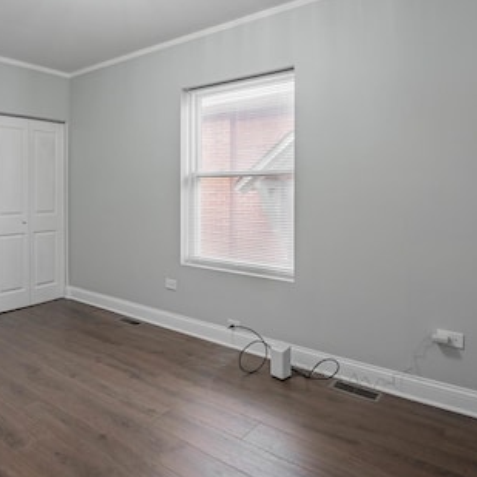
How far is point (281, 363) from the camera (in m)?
2.990
